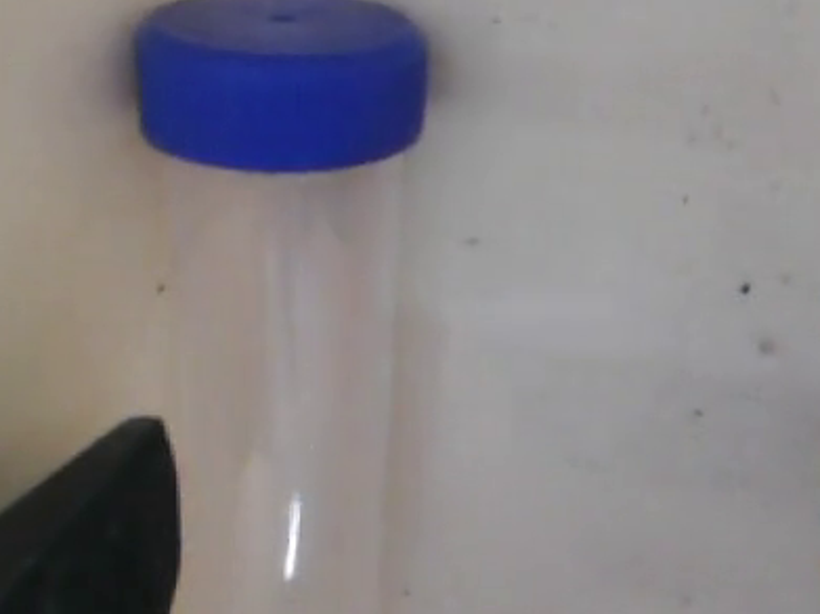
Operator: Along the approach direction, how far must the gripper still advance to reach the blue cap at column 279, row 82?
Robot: Roughly 0.8cm ahead of the tips.
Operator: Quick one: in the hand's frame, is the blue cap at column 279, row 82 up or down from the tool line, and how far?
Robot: Move 4.6cm up.
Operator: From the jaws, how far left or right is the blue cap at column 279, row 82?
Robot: 2.4cm left.
